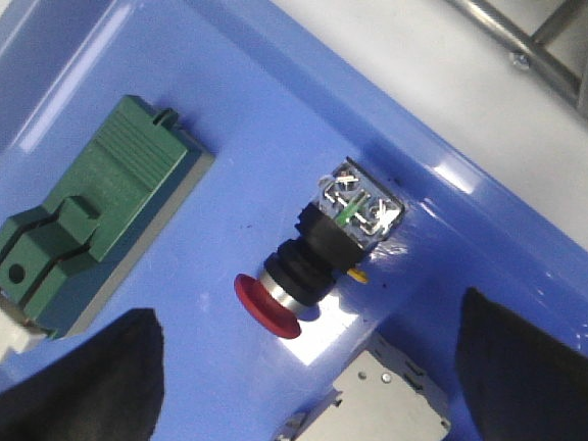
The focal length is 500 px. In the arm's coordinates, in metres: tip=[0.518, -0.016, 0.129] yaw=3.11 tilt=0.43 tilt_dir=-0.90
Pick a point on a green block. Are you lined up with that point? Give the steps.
Green block: pixel (84, 240)
Where the gripper would land: (373, 292)
Offset right in the picture ≈ -0.123 m
Offset up in the picture ≈ 0.019 m
Picture right, in the arm's axes = (cos(yaw), sin(yaw)) = (cos(3.11), sin(3.11)) = (-1.000, 0.032)
Picture up, in the arm's axes = (-sin(yaw), cos(yaw)) = (-0.032, -1.000)
Move = offset right × picture right + offset up × picture up = -0.123 × (-1.000, 0.032) + 0.019 × (-0.032, -1.000) = (0.122, -0.023) m
Target = tip + move = (0.518, -0.016) + (0.122, -0.023) = (0.640, -0.039) m
Distance to move = √(0.122² + (-0.023)²) = 0.124 m
Lined up (within 0.02 m)? 0.124 ≥ 0.02, so no
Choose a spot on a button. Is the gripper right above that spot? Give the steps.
Button: pixel (312, 261)
Where the gripper would land: (373, 292)
Offset right in the picture ≈ -0.022 m
Offset up in the picture ≈ 0.014 m
Picture right, in the arm's axes = (cos(yaw), sin(yaw)) = (cos(3.11), sin(3.11)) = (-1.000, 0.032)
Picture up, in the arm's axes = (-sin(yaw), cos(yaw)) = (-0.032, -1.000)
Move = offset right × picture right + offset up × picture up = -0.022 × (-1.000, 0.032) + 0.014 × (-0.032, -1.000) = (0.022, -0.015) m
Target = tip + move = (0.518, -0.016) + (0.022, -0.015) = (0.540, -0.031) m
Distance to move = √(0.022² + (-0.015)²) = 0.027 m
Lined up (within 0.02 m)? 0.027 ≥ 0.02, so no
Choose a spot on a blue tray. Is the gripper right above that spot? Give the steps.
Blue tray: pixel (247, 133)
Where the gripper would land: (373, 292)
Offset right in the picture ≈ -0.062 m
Offset up in the picture ≈ 0.071 m
Picture right, in the arm's axes = (cos(yaw), sin(yaw)) = (cos(3.11), sin(3.11)) = (-1.000, 0.032)
Picture up, in the arm's axes = (-sin(yaw), cos(yaw)) = (-0.032, -1.000)
Move = offset right × picture right + offset up × picture up = -0.062 × (-1.000, 0.032) + 0.071 × (-0.032, -1.000) = (0.060, -0.073) m
Target = tip + move = (0.518, -0.016) + (0.060, -0.073) = (0.578, -0.089) m
Distance to move = √(0.060² + (-0.073)²) = 0.094 m
Lined up (within 0.02 m)? 0.094 ≥ 0.02, so no
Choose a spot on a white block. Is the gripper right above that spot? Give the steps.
White block: pixel (365, 434)
Where the gripper would land: (373, 292)
Offset right in the picture ≈ 0.004 m
Offset up in the picture ≈ -0.048 m
Picture right, in the arm's axes = (cos(yaw), sin(yaw)) = (cos(3.11), sin(3.11)) = (-1.000, 0.032)
Picture up, in the arm's axes = (-sin(yaw), cos(yaw)) = (-0.032, -1.000)
Move = offset right × picture right + offset up × picture up = 0.004 × (-1.000, 0.032) + (-0.048) × (-0.032, -1.000) = (-0.002, 0.048) m
Target = tip + move = (0.518, -0.016) + (-0.002, 0.048) = (0.516, 0.032) m
Distance to move = √((-0.002)² + 0.048²) = 0.048 m
Lined up (within 0.02 m)? 0.048 ≥ 0.02, so no
